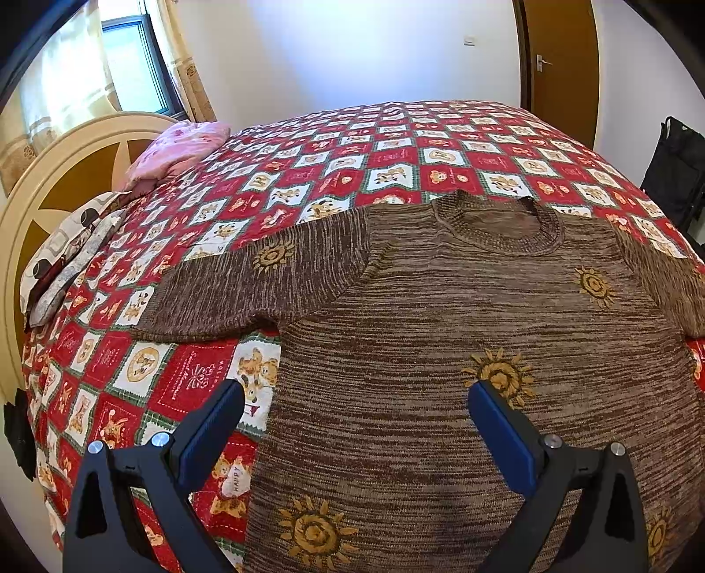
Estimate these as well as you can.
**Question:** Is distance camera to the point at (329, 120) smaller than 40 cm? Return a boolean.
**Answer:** false

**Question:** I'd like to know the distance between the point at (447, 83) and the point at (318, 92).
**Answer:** approximately 77.7 cm

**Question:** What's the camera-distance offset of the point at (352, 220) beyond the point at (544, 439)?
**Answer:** approximately 23.7 cm

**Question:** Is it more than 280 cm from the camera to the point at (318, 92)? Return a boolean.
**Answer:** false

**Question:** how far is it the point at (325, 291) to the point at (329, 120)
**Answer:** approximately 79.1 cm

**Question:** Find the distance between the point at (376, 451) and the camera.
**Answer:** approximately 14.5 cm

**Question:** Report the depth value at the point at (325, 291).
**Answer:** approximately 23.6 cm

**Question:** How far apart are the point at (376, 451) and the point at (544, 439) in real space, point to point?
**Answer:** approximately 10.6 cm

